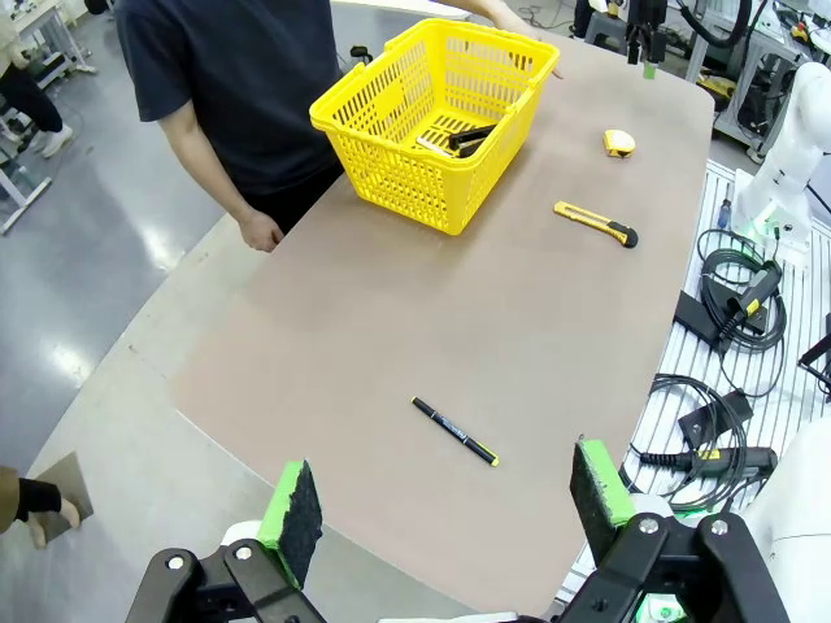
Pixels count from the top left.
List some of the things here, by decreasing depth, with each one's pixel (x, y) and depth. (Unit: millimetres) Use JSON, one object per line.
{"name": "yellow plastic basket", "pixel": [439, 78], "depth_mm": 797}
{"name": "yellow tape measure", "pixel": [617, 143], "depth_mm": 771}
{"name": "yellow utility knife", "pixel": [625, 235], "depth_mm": 684}

